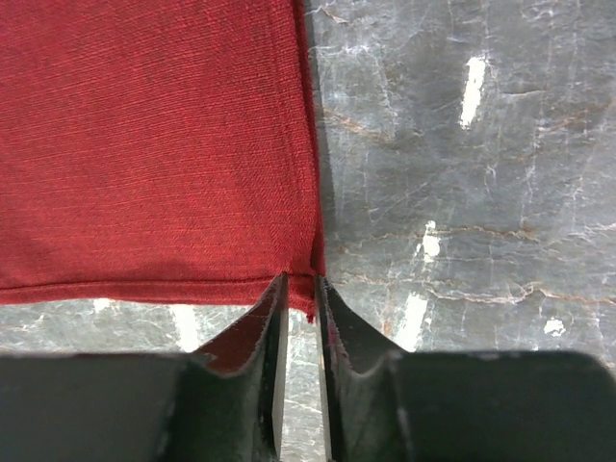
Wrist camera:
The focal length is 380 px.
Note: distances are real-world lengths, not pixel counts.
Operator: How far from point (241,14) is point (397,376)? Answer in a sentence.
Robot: Between point (397,376) and point (241,14), the distance is 12.2cm.
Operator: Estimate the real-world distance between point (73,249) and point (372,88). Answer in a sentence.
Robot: The distance of point (73,249) from point (372,88) is about 17.3cm.
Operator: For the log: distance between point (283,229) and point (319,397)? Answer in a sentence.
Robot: The direct distance between point (283,229) and point (319,397) works out to 11.6cm.
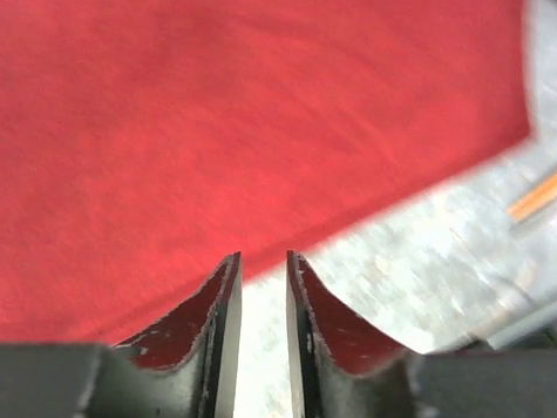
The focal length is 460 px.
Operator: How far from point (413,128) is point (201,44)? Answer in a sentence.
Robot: Between point (201,44) and point (413,128), the distance is 17.4cm.
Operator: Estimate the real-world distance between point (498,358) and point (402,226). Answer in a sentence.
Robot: The distance of point (498,358) from point (402,226) is about 34.4cm.
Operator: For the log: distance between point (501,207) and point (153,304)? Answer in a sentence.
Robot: The direct distance between point (501,207) and point (153,304) works out to 32.4cm.
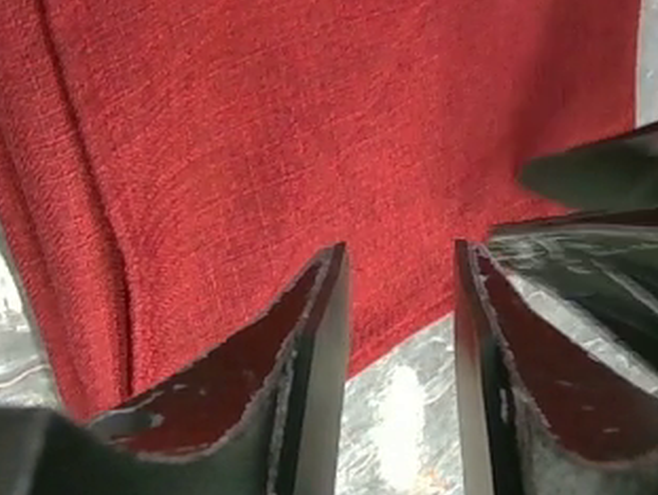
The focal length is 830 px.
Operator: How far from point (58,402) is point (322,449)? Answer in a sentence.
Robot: Between point (322,449) and point (58,402), the distance is 13.8cm.
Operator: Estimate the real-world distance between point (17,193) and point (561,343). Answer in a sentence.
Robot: The distance of point (17,193) from point (561,343) is about 14.4cm.
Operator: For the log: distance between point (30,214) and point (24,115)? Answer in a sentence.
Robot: The direct distance between point (30,214) and point (24,115) works out to 2.5cm.
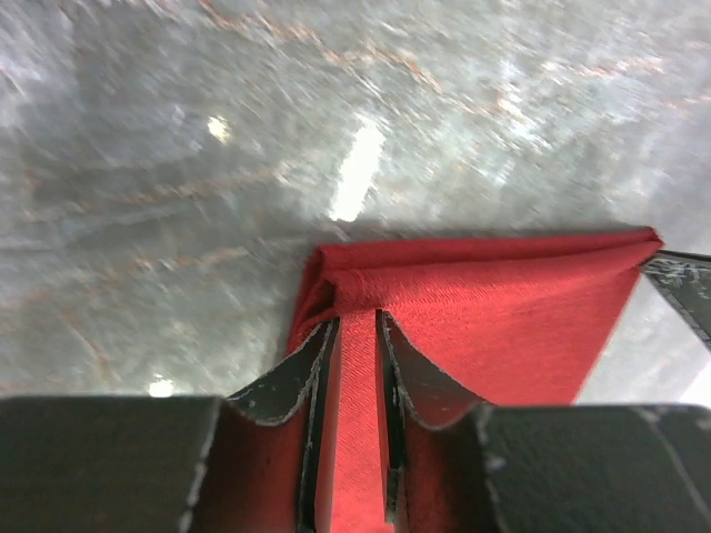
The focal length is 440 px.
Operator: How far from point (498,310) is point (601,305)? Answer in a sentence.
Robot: Between point (601,305) and point (498,310), the distance is 11.0cm.
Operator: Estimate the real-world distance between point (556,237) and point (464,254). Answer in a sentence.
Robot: The distance of point (556,237) from point (464,254) is about 6.6cm.
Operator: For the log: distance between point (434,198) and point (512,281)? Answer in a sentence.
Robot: The direct distance between point (434,198) and point (512,281) works out to 6.3cm.
